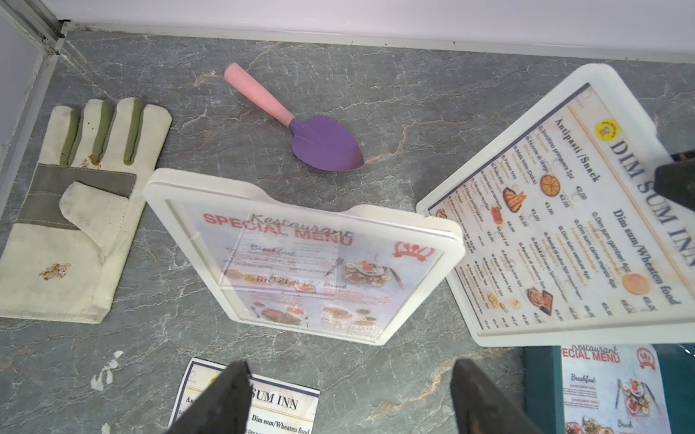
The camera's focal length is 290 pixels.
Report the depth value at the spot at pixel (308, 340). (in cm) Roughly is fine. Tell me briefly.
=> Along the camera's viewing axis, the spot at pixel (308, 340) is 32 cm out.
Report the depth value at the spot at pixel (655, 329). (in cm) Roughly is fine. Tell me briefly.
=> Along the camera's viewing axis, the spot at pixel (655, 329) is 19 cm out.
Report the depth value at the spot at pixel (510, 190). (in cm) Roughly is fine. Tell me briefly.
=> Along the camera's viewing axis, the spot at pixel (510, 190) is 25 cm out.
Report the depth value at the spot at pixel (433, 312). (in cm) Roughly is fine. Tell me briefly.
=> Along the camera's viewing axis, the spot at pixel (433, 312) is 34 cm out.
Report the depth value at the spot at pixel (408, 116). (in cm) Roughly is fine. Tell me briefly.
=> Along the camera's viewing axis, the spot at pixel (408, 116) is 42 cm out.
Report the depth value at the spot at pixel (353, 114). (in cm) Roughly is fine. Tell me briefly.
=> Along the camera's viewing axis, the spot at pixel (353, 114) is 41 cm out.
